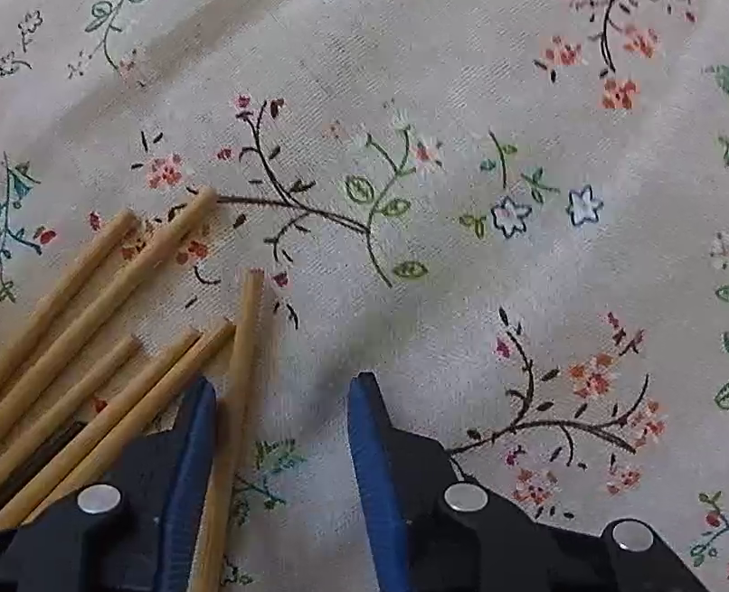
- What depth would a depth sensor at the camera report for the single bamboo chopstick at (217, 528) in mm? Answer in JSON.
- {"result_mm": 123}
- need distance the spot at (574, 472) to the single bamboo chopstick at (217, 528)
I need it in mm. Answer in JSON.
- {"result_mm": 85}
- Check which of the spot at (440, 526) and the spot at (172, 287) is farther from the camera. Answer in JSON.
- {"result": "spot at (172, 287)"}
- Depth to the spot at (554, 344), please. I need it in mm. Answer in JSON.
- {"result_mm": 122}
- Estimate depth: the spot at (304, 145). I need it in mm. Answer in JSON.
- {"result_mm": 129}
- Does the spot at (168, 403) lie beyond 60 millimeters of the camera? Answer in JSON.
- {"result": true}
